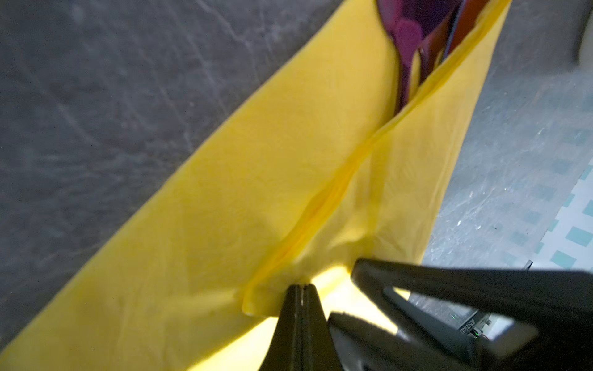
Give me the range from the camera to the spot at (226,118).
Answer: 5.6 cm
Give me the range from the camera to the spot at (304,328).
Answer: 7.0 cm
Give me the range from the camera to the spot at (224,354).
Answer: 8.5 cm
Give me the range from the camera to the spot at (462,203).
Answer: 15.6 cm
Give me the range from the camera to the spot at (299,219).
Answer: 7.9 cm
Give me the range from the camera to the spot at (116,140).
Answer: 4.7 cm
